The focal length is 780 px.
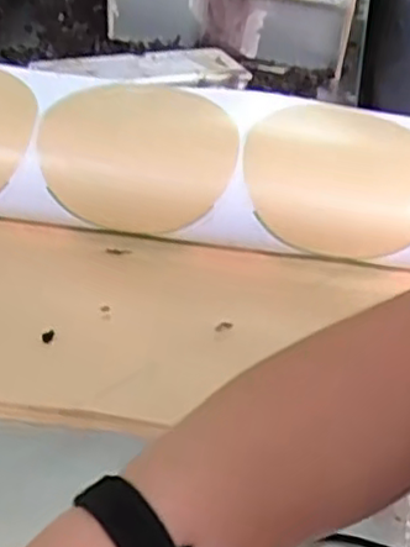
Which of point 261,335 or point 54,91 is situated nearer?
point 261,335

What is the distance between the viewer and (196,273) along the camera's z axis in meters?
0.591

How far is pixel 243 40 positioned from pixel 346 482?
0.565 metres

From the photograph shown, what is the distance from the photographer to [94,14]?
882mm

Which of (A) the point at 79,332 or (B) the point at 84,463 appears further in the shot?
(A) the point at 79,332

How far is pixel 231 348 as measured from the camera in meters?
0.536

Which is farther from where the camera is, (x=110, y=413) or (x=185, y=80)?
(x=185, y=80)

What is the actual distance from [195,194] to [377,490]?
308 millimetres

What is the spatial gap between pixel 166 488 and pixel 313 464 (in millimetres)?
65

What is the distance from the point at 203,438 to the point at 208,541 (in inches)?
1.80

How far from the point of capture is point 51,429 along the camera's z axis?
486mm

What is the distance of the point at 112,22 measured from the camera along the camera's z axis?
2.695 ft

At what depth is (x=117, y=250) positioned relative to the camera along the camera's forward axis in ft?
1.979

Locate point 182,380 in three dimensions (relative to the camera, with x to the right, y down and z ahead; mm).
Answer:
(-15, 71, 513)

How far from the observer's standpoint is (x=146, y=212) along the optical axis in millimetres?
604

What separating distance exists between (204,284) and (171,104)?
15.0cm

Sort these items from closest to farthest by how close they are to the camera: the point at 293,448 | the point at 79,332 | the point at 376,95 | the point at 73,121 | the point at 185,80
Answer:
the point at 293,448, the point at 79,332, the point at 73,121, the point at 185,80, the point at 376,95

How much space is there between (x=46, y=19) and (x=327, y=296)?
0.488m

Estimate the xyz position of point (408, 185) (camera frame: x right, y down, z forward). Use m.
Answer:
(0.156, -0.067, 0.607)

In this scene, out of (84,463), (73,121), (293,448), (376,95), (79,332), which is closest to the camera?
(293,448)

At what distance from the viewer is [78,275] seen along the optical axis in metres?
0.573

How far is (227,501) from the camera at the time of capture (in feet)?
1.102

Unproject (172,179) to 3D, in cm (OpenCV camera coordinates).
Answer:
(-2.6, -7.4, 60.9)
